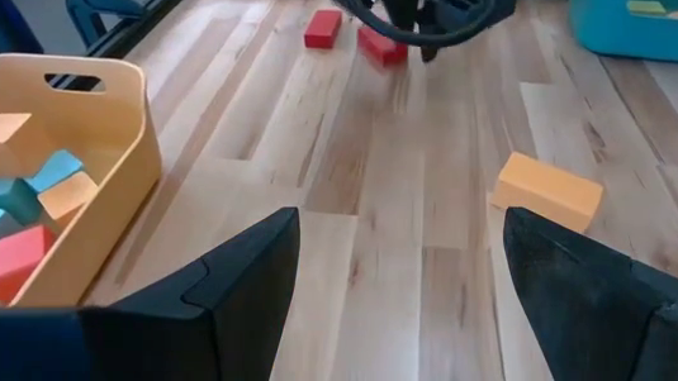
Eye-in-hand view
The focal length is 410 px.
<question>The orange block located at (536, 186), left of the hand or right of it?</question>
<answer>Right</answer>
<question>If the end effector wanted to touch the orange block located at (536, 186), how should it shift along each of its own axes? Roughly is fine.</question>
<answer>Right 95 mm, down 50 mm, forward 140 mm</answer>
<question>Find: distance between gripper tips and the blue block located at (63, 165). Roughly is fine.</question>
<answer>About 265 mm</answer>
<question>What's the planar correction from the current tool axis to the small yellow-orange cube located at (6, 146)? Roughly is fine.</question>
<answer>Left 230 mm, down 23 mm</answer>
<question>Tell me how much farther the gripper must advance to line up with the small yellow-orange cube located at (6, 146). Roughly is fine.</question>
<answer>About 136 mm</answer>
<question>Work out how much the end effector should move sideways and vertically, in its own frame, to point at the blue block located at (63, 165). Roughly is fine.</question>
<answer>Left 212 mm, down 42 mm</answer>
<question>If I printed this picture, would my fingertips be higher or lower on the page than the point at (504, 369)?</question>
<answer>Higher</answer>
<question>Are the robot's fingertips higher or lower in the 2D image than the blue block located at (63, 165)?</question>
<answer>Lower</answer>
